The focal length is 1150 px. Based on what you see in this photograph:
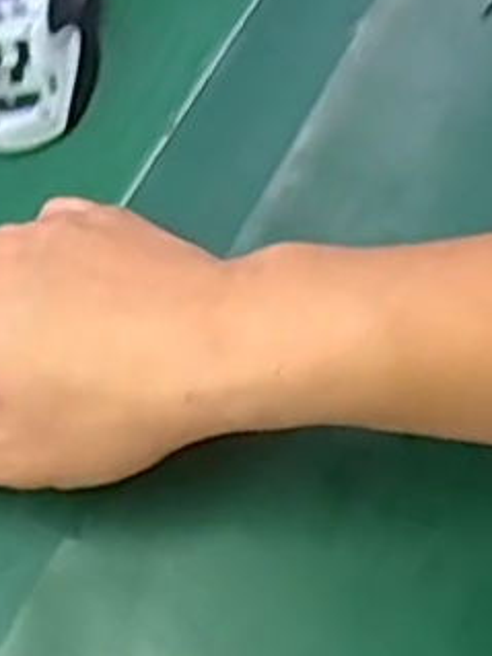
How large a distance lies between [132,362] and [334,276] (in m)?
0.068

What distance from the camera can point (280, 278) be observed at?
36.2 cm

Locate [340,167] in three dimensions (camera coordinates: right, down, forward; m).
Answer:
(0.039, -0.067, 0.473)

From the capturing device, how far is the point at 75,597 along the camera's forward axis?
0.406 metres

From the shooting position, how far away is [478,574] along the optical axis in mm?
400

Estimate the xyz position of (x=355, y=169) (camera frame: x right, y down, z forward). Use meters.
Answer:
(0.045, -0.066, 0.473)

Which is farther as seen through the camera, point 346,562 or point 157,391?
point 346,562

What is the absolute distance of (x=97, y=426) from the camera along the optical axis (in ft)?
1.201

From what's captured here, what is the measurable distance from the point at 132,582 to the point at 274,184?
0.555ft

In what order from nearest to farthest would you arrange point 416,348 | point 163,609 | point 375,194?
1. point 416,348
2. point 163,609
3. point 375,194

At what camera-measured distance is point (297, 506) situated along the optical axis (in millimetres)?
409

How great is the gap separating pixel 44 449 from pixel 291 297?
93mm

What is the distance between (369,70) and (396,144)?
0.037 meters

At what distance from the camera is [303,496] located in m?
0.410

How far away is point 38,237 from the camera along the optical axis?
39.0 cm

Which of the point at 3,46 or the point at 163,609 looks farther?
the point at 3,46

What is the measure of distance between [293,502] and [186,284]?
92mm

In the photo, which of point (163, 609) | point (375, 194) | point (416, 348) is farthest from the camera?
point (375, 194)

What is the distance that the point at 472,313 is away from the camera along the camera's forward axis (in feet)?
1.099

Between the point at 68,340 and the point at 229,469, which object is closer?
the point at 68,340

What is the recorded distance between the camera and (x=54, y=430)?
1.212 feet

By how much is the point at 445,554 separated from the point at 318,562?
1.74 inches

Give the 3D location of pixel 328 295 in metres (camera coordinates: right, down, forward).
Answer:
(0.025, -0.010, 0.352)
